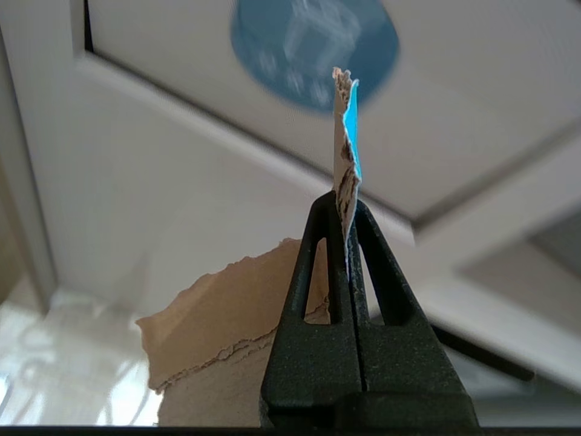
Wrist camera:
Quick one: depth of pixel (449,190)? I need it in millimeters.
around 302 millimeters
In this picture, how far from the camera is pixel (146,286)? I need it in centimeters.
around 61.2 centimeters
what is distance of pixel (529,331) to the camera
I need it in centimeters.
around 51.4 centimeters
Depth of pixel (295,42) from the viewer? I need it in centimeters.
around 23.9 centimeters
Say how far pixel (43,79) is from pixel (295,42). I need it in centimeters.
around 19.9 centimeters
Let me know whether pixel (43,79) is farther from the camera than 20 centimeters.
yes
